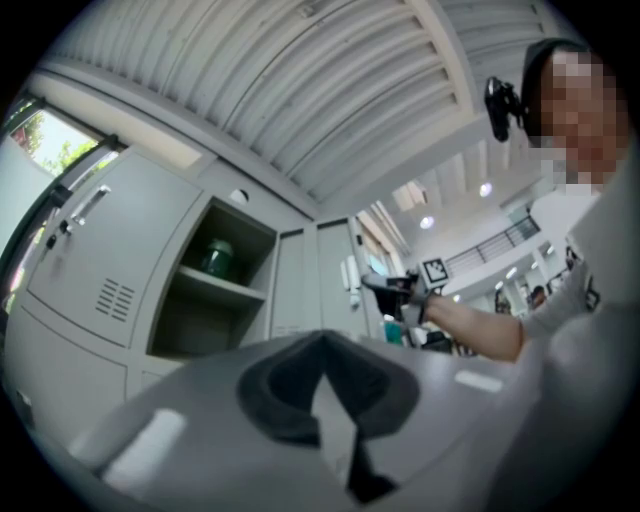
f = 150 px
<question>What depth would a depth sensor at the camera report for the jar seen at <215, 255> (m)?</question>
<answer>Approximately 0.40 m.</answer>
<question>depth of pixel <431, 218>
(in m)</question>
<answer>Approximately 4.99 m.</answer>
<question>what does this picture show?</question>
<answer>a wide fisheye shot of a person beside grey metal cabinets in a bright room with a ribbed white ceiling.</answer>
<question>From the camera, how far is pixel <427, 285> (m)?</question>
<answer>Approximately 0.26 m.</answer>
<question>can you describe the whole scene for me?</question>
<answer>it's a fisheye view of a bright indoor space with a ribbed white ceiling and grey metal cabinets, one of which has open shelves with a green jar-like container on it. a person wearing something dark on their head is on the right, with an arm reaching out and a dark device at the hand. dark gripper parts show at the bottom, and there's a railing on an upper level in the background.</answer>
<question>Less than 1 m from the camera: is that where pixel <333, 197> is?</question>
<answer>Nope.</answer>
